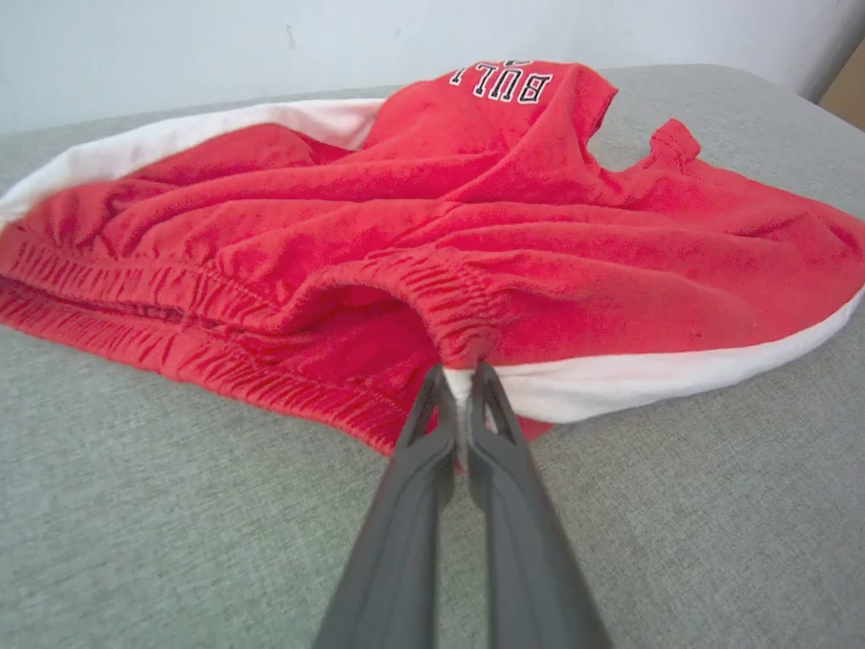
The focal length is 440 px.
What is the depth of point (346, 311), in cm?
14.6
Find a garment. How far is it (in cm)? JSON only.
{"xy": [288, 251], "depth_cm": 15.0}
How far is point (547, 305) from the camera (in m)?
0.141
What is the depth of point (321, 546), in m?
0.119
